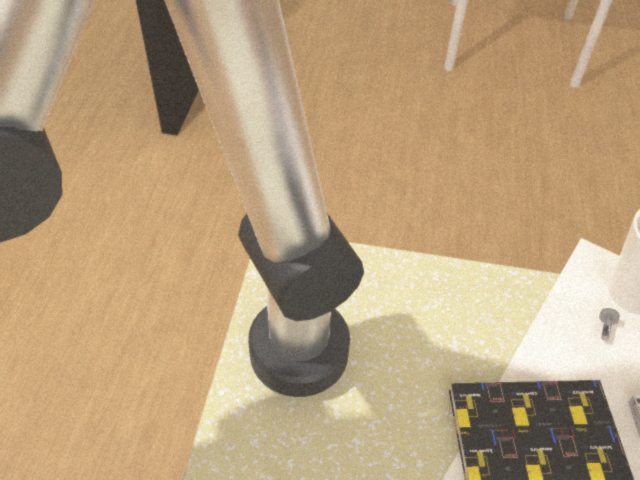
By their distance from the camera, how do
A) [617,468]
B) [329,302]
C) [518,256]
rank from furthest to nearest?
[518,256] > [617,468] > [329,302]

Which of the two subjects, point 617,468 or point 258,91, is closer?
point 258,91

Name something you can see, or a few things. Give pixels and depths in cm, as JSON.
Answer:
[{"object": "bolt", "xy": [608, 321], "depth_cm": 68.9}]

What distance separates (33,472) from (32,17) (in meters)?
1.151

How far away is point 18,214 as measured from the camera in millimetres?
366

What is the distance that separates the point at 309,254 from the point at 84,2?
0.248m

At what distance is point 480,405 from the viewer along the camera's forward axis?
623 mm

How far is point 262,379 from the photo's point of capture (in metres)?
0.639

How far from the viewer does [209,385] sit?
1364 millimetres

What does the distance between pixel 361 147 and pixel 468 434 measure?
4.276ft

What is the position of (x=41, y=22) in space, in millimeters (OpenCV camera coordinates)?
(-124, -97, 301)

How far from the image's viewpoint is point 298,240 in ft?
1.599

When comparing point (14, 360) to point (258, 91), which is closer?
point (258, 91)

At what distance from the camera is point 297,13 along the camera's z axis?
7.404 feet

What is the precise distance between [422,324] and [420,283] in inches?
2.08

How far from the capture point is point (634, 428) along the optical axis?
628mm

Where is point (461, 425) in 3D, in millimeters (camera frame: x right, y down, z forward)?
(128, 168, 610)

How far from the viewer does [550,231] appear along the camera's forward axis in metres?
1.658
